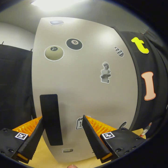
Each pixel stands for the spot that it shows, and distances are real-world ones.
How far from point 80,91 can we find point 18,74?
3.479 ft

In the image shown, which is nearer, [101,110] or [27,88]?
[101,110]

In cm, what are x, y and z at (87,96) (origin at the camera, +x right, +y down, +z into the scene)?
(1.0, 3.4, 17.4)

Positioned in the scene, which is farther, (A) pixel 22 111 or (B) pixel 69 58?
(A) pixel 22 111

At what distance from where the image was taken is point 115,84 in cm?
21.1

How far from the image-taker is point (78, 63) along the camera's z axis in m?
0.174

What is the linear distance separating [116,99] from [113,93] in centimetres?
2.5

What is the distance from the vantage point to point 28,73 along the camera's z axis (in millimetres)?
912

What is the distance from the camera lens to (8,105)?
1.768ft

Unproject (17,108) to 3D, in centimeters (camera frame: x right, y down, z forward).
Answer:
(-83.9, 37.1, 66.9)

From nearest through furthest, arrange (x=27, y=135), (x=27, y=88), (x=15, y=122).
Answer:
(x=27, y=135), (x=15, y=122), (x=27, y=88)

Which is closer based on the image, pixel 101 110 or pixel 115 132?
pixel 115 132

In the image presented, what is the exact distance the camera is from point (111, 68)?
21.3cm

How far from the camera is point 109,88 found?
201 millimetres

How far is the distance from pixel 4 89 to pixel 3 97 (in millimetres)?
106

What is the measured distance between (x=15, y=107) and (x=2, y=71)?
0.575 metres

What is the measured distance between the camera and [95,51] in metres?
0.199

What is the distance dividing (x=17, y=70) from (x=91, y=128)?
114.4 cm

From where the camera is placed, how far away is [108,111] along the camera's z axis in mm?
195

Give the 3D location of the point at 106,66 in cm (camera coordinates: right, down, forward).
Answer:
(6.5, -5.6, 20.6)

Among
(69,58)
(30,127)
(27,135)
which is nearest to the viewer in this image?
(27,135)

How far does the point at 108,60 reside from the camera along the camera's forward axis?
212 mm

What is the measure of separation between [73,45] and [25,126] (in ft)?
0.733
